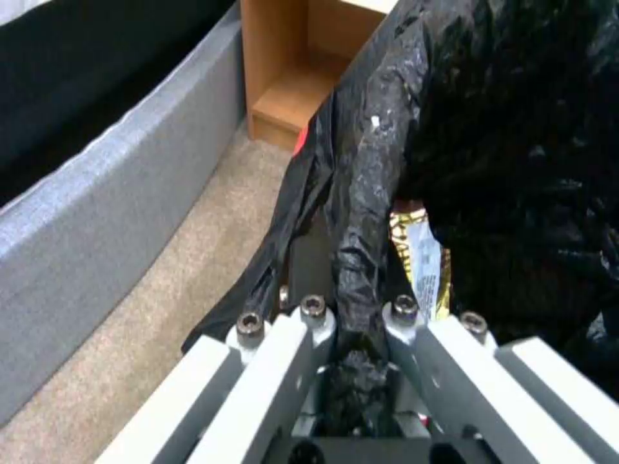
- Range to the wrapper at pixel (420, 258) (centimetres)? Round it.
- 24 cm.
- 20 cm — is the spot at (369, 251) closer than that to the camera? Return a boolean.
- True
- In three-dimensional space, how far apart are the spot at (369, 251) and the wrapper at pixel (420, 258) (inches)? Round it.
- 6 in.
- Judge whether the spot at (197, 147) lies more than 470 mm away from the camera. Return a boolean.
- True
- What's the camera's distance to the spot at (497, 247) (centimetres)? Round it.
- 22 cm.
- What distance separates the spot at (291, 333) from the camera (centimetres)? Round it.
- 8 cm.
